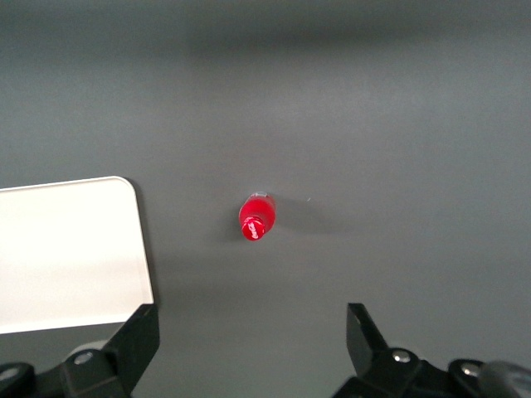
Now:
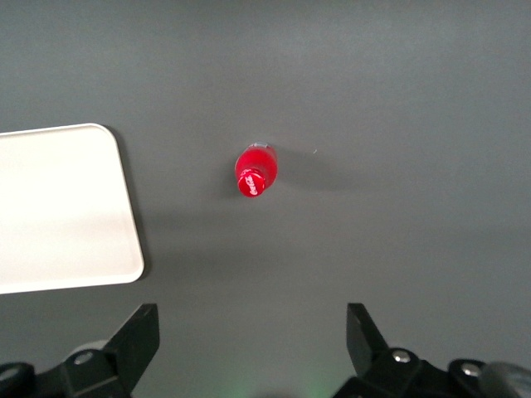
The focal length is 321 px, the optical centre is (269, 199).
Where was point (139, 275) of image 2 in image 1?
hidden
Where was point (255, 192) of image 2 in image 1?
[256, 236]
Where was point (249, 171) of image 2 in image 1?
[251, 218]
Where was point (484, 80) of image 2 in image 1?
[452, 138]
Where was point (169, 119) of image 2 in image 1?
[181, 172]
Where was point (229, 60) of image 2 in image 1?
[234, 124]
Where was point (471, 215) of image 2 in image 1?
[452, 256]
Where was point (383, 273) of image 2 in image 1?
[375, 310]
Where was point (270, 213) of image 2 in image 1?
[269, 255]
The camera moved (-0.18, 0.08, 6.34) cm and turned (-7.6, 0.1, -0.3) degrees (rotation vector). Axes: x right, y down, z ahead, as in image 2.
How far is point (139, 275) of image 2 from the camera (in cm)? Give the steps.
Same point in image 1: hidden, so can't triangulate
Depth by eye ≈ 54.7 cm
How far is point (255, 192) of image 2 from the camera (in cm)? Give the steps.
Same point in image 1: (256, 236)
Lens distortion: small
Without the rotation = (256, 236) rotated by (7.6, -0.1, 0.3) degrees = (255, 193)
Disparity in y = 193 - 192 = 1 px, too small to triangulate
Depth by eye ≈ 31.8 cm
